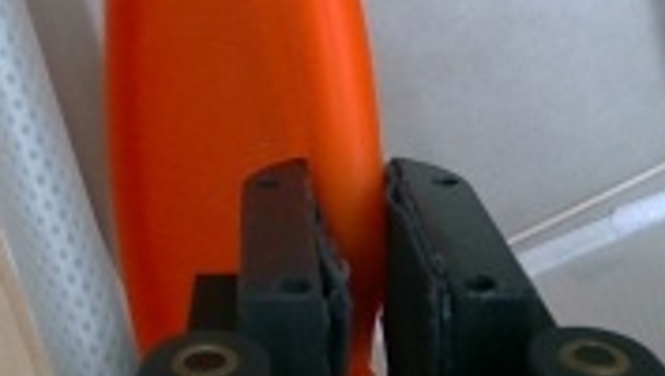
Distance of the spot at (x=430, y=88) from the lens?
[A] 0.281 m [B] 0.625 m [C] 0.931 m [D] 0.419 m
A
Checking: how far is the spot at (x=430, y=73) from my camera right now?
[A] 0.281 m [B] 2.835 m [C] 0.607 m [D] 1.312 m
A
Work out how far the spot at (x=430, y=73) is from the spot at (x=362, y=186).
[A] 0.631 m [B] 0.184 m [C] 0.278 m [D] 0.419 m
B
Looking at this photo, would you say the spot at (x=629, y=103) is nearer to the camera than the spot at (x=92, y=31)?
[A] No [B] Yes
A
How far do you reckon the spot at (x=629, y=103) is from the spot at (x=92, y=31)?
[A] 0.096 m [B] 0.049 m [C] 0.025 m [D] 0.191 m
D
Which is the more distant of the spot at (x=362, y=186) and the spot at (x=486, y=84)?
[A] the spot at (x=362, y=186) [B] the spot at (x=486, y=84)
B
Determine whether the spot at (x=448, y=227) is located at a distance greater than 0.18 m from the camera.
[A] Yes [B] No
B
